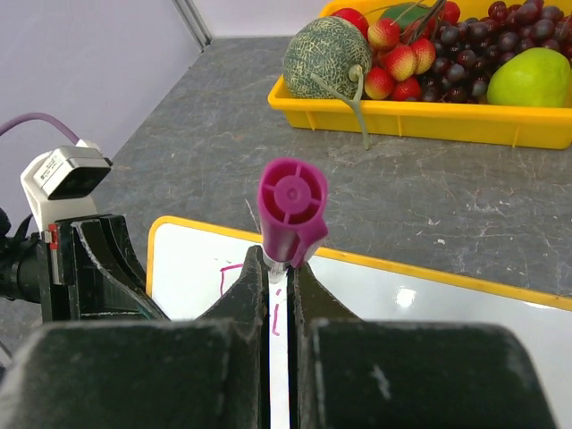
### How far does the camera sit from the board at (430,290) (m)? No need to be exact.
0.20 meters

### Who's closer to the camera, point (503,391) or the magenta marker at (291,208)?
point (503,391)

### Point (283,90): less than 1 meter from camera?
yes

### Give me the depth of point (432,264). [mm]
351 millimeters

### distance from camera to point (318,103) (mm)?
448 millimeters

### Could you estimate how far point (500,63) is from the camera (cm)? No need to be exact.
41 centimeters

